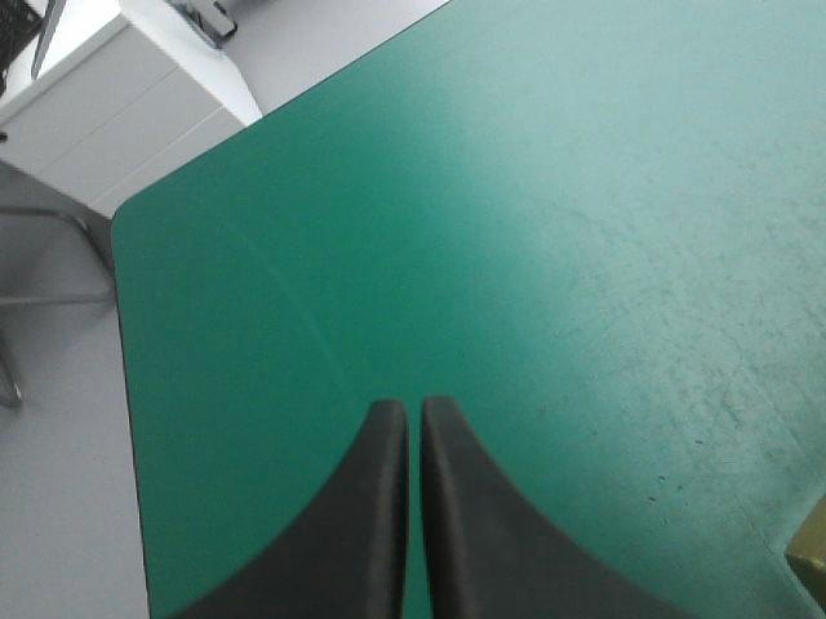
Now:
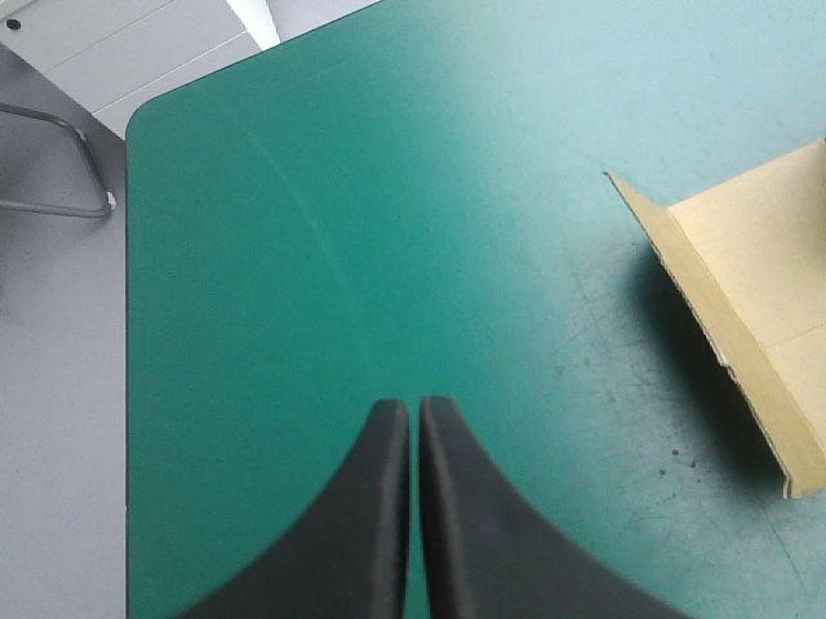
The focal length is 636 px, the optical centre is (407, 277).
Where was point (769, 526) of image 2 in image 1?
[761, 540]
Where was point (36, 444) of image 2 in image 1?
[67, 535]
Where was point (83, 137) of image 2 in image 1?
[84, 226]
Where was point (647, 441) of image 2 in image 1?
[632, 470]
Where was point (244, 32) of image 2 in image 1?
[221, 108]
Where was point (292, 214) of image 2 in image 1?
[272, 287]
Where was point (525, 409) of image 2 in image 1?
[513, 452]
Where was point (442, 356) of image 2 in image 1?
hidden
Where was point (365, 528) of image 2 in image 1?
on the gripper
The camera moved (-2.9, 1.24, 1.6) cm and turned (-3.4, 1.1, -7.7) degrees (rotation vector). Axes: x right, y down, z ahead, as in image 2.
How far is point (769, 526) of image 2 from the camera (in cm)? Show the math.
Match in image 1: (761, 540)
Lens distortion: small
With the camera's turn undone = (761, 540) rotated by (3.4, -1.1, 7.7) degrees = (702, 537)
Parallax in x = 702 − 769 = -67 px
Pixels from centre = 702 − 407 = 295 px
Depth = (focal length × move right − pixels from centre × move ahead) / parallax = (636 × (-2.9) − 295 × 1.6) / (-67) = (-1844.4 − 472) / (-67) = -2316.4 / (-67) = 34.6 cm
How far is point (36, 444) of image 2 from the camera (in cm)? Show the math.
Match in image 1: (67, 535)
Lens distortion: small
With the camera's turn undone = (67, 535) rotated by (3.4, -1.1, 7.7) degrees = (29, 447)
Parallax in x = 29 − 36 = -7 px, too small to triangulate
Depth by eye ≈ 164.1 cm
